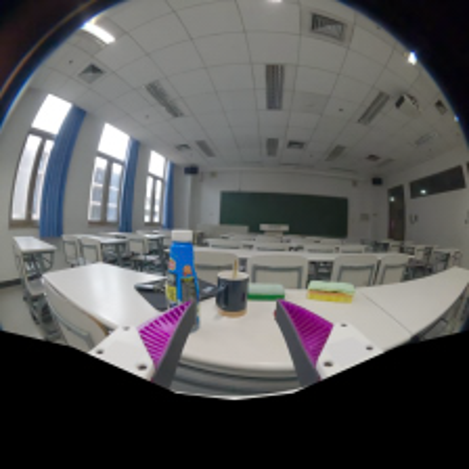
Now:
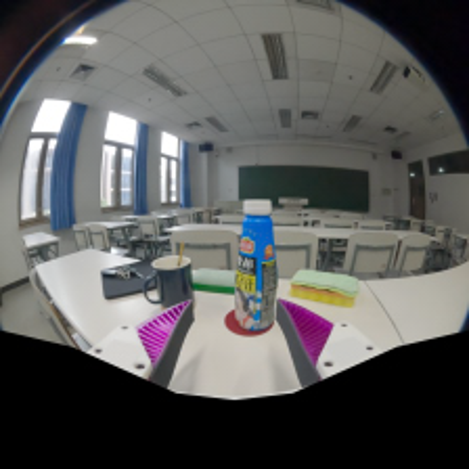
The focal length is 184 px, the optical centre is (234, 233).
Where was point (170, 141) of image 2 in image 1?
[157, 161]
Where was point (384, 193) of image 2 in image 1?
[362, 219]
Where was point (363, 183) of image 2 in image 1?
[342, 209]
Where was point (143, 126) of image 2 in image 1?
[134, 143]
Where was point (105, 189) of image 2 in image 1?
[91, 201]
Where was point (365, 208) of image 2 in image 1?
[343, 233]
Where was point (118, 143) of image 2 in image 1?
[109, 156]
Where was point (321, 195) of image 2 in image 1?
[302, 223]
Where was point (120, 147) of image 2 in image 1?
[111, 161]
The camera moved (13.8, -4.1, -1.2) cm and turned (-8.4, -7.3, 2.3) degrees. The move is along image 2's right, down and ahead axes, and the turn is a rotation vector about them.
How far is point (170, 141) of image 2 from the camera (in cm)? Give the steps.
Match in image 1: (157, 161)
Lens distortion: too large to triangulate
Depth: about 555.3 cm
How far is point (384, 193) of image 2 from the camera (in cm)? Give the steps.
Match in image 1: (362, 219)
Lens distortion: too large to triangulate
Depth: about 523.5 cm
